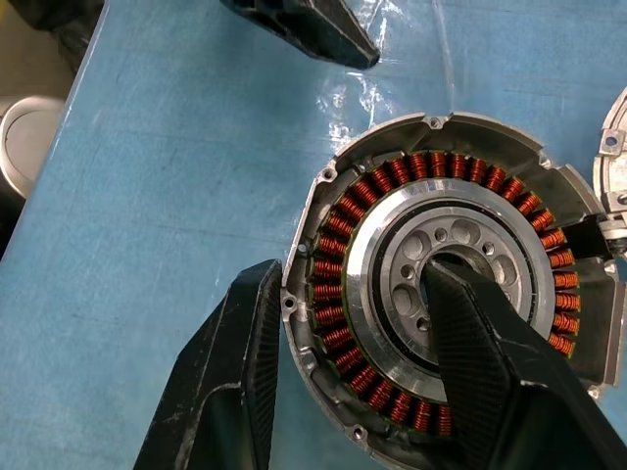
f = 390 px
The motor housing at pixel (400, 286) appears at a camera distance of 10.5cm.
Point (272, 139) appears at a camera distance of 15.2cm.
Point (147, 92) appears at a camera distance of 16.1cm.
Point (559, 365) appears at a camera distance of 6.2cm.
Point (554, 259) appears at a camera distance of 10.7cm.
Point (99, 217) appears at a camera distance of 14.5cm.
